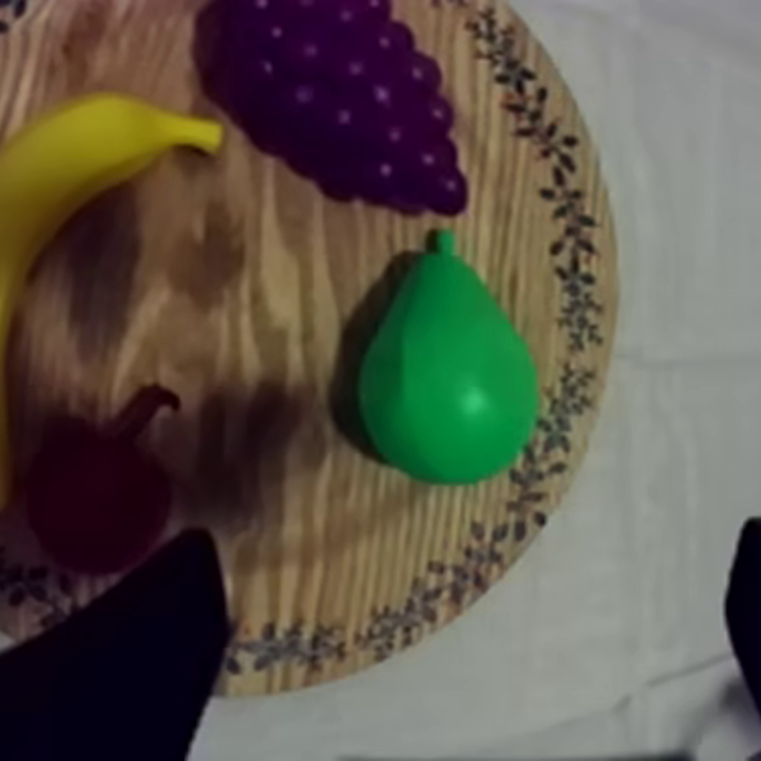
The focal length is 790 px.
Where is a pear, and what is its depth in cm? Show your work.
Position in the image: (442, 385)
Edge pixels: (388, 308), (503, 472)
Apparent size = √((503 − 388)² + (472 − 308)²) = 200 px
Real size ≈ 7.1 cm
Depth = focal length × real size / apparent size = 790 × 7.1 / 200 = 28.0 cm
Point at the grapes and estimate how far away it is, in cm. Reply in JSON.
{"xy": [341, 94], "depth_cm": 25.2}
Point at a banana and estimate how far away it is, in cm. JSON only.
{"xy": [5, 264], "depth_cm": 21.2}
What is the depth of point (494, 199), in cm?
32.8
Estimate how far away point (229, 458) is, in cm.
28.5
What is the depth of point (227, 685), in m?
0.28
